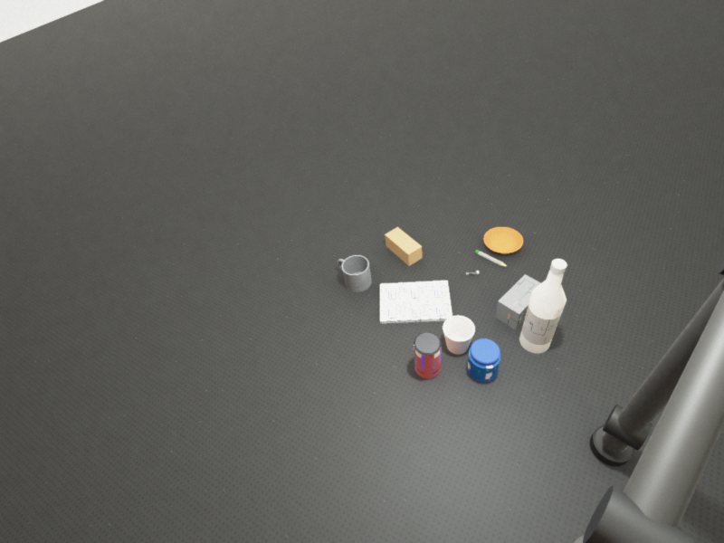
1. Camera distance of the can at [427, 355] (m)? Roughly is fine. Reply in plain English.
1.02 m or so.
2. Can you tell how far the bowl at [503, 240] is from the camera (m)? Roughly is fine. Reply in plain English.
The bowl at [503, 240] sits about 1.40 m away.
3. Say which is more distant from the camera: the surface at [712, 334] or the book at [414, 302]. Reply in plain English.
The book at [414, 302] is further.
4. How far away from the viewer does the cup at [458, 332] sit (m)? Roughly is fine. Reply in plain English.
The depth is 1.17 m.
5. Measure the straight-line distance from the bowl at [503, 240] to the can at [427, 355]. Give it in m. Roughly is fine. Reply in plain English.
approx 0.57 m
6. Distance, the book at [414, 302] to the surface at [529, 271] (m)? Roughly is fine. Reply in plain English.
About 0.37 m, straight-line.
7. How far apart, point to point, are the cup at [458, 332] and the surface at [656, 439] (m)? Roughly is fine. Reply in plain English.
About 0.75 m, straight-line.
